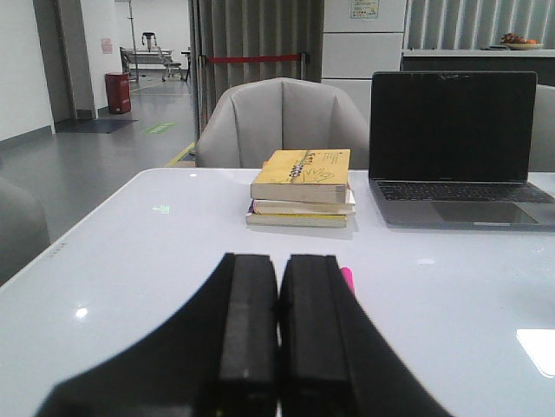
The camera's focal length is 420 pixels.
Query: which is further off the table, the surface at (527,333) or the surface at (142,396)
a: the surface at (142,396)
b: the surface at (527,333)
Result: a
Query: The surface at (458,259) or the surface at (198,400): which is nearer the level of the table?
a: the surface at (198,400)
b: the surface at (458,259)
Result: b
